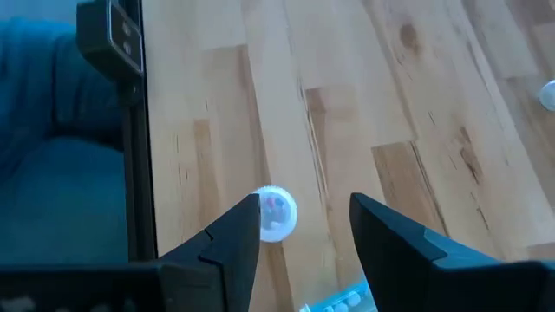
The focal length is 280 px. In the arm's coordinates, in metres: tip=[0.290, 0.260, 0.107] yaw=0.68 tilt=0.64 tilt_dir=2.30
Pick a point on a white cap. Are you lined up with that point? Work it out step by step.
White cap: pixel (277, 212)
Spot straight below the gripper: (302, 220)
Error right in the image ≈ -0.020 m
Error up in the image ≈ 0.006 m
Image right, in the arm's axes = (cos(yaw), sin(yaw)) = (cos(0.68), sin(0.68)) = (0.778, 0.629)
Image up, in the arm's axes = (-sin(yaw), cos(yaw)) = (-0.629, 0.778)
Move = error right × image right + error up × image up = -0.020 × (0.778, 0.629) + 0.006 × (-0.629, 0.778) = (-0.019, -0.008) m
Goal = tip + move = (0.290, 0.260) + (-0.019, -0.008) = (0.271, 0.252) m
Distance to move = √((-0.019)² + (-0.008)²) = 0.021 m
Lined up (within 0.02 m)? 0.021 ≥ 0.02, so no
